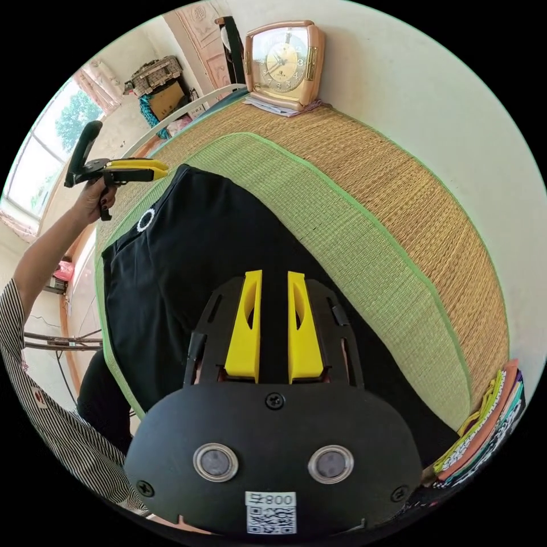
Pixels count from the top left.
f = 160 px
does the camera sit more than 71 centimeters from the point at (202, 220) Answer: no
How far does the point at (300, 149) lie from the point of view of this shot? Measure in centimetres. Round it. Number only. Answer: 32
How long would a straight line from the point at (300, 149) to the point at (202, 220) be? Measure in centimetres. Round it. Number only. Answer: 29
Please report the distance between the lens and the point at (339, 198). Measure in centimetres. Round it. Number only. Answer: 28
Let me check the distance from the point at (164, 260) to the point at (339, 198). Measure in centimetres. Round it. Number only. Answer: 37
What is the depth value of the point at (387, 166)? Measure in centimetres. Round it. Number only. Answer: 27
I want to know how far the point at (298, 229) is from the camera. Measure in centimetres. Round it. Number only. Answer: 28
